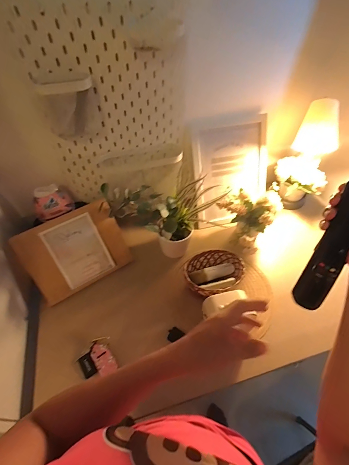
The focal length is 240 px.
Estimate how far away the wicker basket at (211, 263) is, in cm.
66.3
